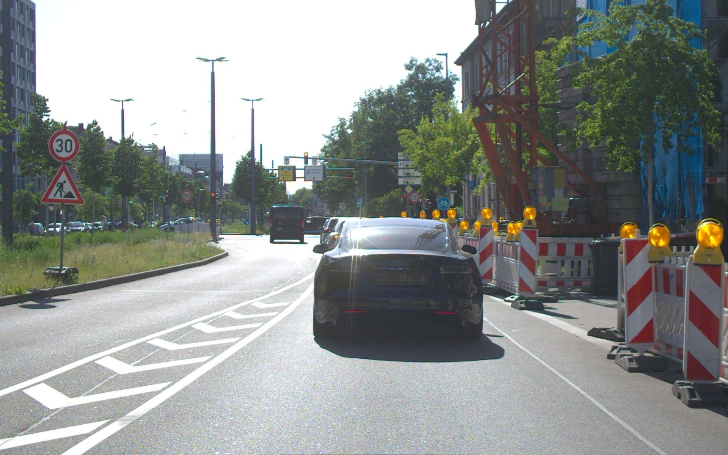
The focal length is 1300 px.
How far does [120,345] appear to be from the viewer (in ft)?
48.1

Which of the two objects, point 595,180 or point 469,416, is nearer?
point 469,416

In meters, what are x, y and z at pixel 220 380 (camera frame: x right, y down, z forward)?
(-1.28, 1.41, 11.76)

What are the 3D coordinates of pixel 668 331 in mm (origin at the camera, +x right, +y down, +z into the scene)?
(2974, 1050, 12576)

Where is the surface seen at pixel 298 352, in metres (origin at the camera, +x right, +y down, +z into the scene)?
(-0.68, 1.39, 14.06)

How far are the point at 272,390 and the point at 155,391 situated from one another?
99cm

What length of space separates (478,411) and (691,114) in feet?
63.0

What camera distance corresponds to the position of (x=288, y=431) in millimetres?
9060

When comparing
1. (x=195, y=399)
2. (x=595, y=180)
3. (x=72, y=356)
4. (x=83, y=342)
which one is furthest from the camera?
(x=595, y=180)

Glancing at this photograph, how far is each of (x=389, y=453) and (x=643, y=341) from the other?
5.10 meters

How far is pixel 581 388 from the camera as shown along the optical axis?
11.3 metres

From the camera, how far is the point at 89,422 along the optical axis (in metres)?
9.41

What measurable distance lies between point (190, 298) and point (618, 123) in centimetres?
1025

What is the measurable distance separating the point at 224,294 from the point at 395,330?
969 cm

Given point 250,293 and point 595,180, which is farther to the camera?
point 595,180

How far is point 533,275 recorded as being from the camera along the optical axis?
21.0 meters

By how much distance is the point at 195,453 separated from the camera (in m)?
8.18

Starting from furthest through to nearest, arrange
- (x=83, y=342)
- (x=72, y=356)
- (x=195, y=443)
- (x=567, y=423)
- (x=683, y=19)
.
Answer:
(x=683, y=19)
(x=83, y=342)
(x=72, y=356)
(x=567, y=423)
(x=195, y=443)

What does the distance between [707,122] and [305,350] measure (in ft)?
49.9

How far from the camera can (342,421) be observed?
962cm

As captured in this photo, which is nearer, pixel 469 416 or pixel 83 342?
pixel 469 416

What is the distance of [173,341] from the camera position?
15.1m

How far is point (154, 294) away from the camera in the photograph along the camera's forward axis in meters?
23.7
